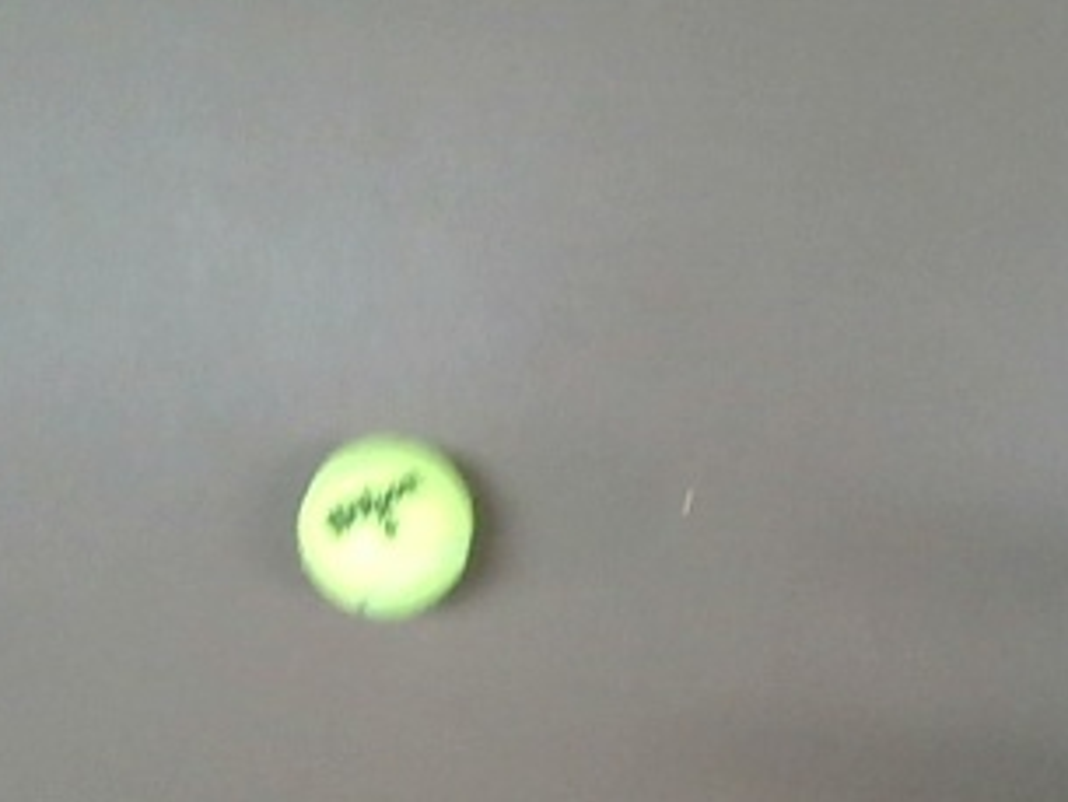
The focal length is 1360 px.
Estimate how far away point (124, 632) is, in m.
0.59
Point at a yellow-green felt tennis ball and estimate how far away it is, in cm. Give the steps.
Position in the image: (383, 530)
Edges: (386, 436), (386, 618)
Apparent span = 618 - 436 = 182 px
Real span: about 7.1 cm
Distance = focal length * real span / apparent span = 1360 * 7.1 / 182 = 53.1 cm
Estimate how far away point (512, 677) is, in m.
0.59
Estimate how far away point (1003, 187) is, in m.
0.55
